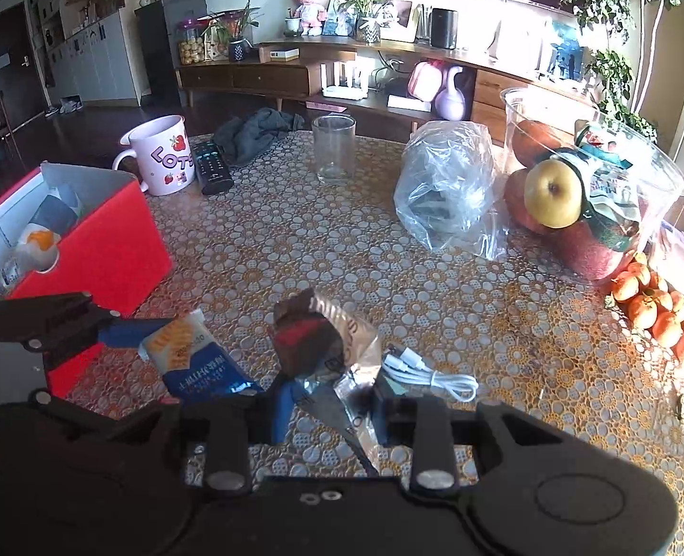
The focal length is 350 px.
(1) Point to the yellow pear, then give the depth in centimetres. Answer in JSON.
Solution: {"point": [554, 192], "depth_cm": 28.5}
(2) Find any table and give the pixel. Answer in JSON.
Solution: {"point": [435, 294]}
(3) Find the depth of the crumpled silver-brown snack wrapper. I need it in centimetres. Answer in JSON.
Solution: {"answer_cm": 11.6}
(4) how much further back is the surface at (x=198, y=202) compared to the surface at (x=487, y=278)
I need it in centimetres. Answer in JSON.
Solution: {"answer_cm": 10.2}
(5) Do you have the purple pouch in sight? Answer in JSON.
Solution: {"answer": false}
